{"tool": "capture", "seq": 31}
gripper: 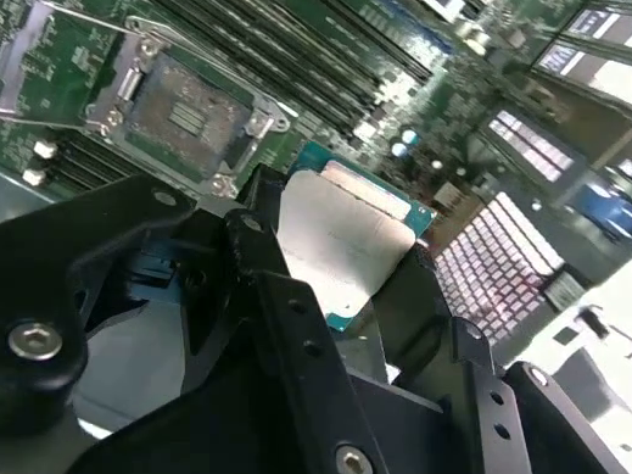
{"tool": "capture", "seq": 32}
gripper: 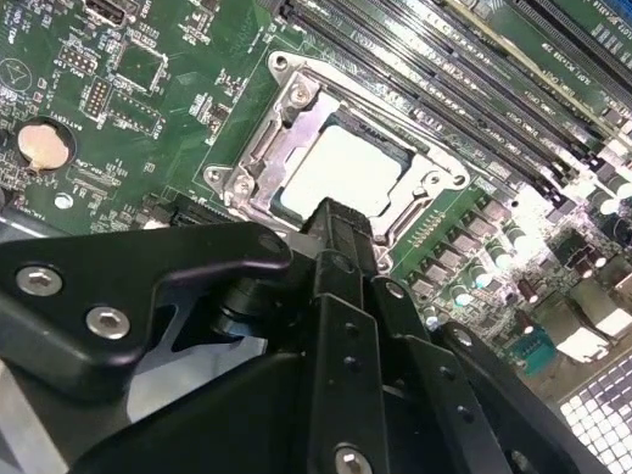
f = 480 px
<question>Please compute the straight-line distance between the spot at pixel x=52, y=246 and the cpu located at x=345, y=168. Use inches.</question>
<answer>About 5.7 inches.</answer>
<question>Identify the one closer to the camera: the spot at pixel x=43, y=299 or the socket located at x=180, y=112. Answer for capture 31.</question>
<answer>It looks like the spot at pixel x=43, y=299 is nearer.</answer>
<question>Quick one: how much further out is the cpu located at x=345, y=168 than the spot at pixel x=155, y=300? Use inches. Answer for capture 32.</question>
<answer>It's 5.0 inches deeper.</answer>
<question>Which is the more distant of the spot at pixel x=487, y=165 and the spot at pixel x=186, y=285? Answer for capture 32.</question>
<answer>The spot at pixel x=487, y=165 is more distant.</answer>
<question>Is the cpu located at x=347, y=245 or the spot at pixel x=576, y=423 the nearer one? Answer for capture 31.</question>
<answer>The spot at pixel x=576, y=423 is nearer the lens.</answer>
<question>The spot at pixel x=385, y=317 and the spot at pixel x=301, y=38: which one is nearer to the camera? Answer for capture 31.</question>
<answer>The spot at pixel x=385, y=317 is nearer the lens.</answer>
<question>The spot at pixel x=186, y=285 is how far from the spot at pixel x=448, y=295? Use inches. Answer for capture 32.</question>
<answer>I'd say 7.7 inches.</answer>
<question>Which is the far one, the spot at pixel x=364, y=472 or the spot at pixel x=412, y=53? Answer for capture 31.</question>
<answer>The spot at pixel x=412, y=53, I'd say.</answer>
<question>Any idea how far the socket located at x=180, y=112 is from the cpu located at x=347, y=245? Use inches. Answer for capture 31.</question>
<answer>It's about 6.9 inches.</answer>
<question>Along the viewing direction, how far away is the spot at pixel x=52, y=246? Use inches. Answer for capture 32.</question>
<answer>Close to 3.1 inches.</answer>
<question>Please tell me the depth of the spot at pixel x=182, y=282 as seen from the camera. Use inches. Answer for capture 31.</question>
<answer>That's 4.2 inches.</answer>
